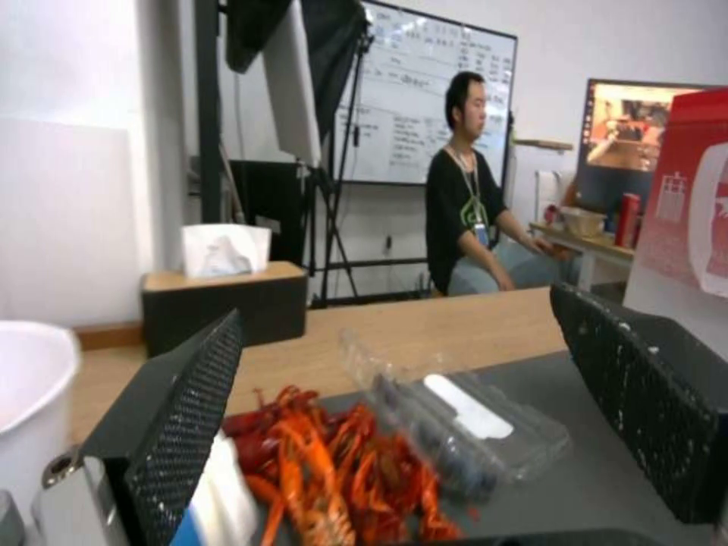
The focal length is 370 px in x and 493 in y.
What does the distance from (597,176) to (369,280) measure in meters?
1.844

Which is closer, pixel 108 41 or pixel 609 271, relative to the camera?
pixel 108 41

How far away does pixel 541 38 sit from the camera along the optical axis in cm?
290.1

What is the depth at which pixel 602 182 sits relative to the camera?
1357 millimetres

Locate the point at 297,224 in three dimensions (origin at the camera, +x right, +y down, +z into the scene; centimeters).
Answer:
(-47.2, -29.1, 258.1)

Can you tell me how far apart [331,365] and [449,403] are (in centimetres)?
17.1

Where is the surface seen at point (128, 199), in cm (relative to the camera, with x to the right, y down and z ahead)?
(-34.2, -8.7, 52.6)

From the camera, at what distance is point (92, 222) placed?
516 millimetres

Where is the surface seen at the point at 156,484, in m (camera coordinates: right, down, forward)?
(-0.042, 0.031, 0.073)

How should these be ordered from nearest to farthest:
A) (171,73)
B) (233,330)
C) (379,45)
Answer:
1. (233,330)
2. (171,73)
3. (379,45)

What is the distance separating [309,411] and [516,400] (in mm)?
264

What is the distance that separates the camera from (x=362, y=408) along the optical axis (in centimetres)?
35.6

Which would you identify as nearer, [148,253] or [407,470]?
[407,470]

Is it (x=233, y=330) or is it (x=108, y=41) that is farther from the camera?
(x=108, y=41)

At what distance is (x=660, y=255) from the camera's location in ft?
1.417

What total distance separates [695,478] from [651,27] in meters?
4.340

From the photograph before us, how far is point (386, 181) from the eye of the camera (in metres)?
2.610

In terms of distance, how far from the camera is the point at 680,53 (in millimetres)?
3373

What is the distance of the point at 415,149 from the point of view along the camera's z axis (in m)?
2.627

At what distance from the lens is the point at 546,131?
308.8cm

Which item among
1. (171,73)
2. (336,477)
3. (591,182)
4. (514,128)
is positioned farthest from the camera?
(514,128)

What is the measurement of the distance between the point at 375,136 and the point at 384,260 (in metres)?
0.786

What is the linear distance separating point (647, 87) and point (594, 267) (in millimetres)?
515
